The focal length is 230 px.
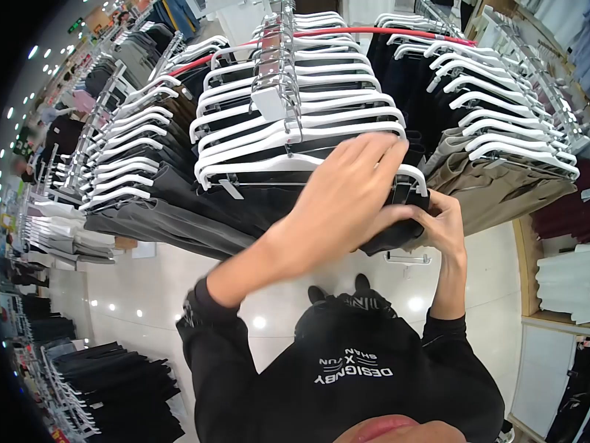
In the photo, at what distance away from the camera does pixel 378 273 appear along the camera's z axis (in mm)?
1510

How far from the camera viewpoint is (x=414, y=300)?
1.506m

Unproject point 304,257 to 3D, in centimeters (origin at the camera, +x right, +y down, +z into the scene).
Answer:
(0.8, 3.2, 20.1)

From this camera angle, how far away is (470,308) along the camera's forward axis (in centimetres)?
142.6

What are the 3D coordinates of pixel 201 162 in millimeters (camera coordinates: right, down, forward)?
(-159, -98, 348)

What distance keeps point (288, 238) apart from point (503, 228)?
1.898 metres

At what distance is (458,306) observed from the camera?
33.2 centimetres

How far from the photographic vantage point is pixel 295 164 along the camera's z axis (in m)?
0.277

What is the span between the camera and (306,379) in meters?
0.253

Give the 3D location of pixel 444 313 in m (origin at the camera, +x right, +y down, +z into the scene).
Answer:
(0.288, 0.184, 0.347)

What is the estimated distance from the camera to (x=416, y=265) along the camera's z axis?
57.31 inches

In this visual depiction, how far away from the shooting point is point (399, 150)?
7.92 inches

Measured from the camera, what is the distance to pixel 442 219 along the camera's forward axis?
0.285 meters
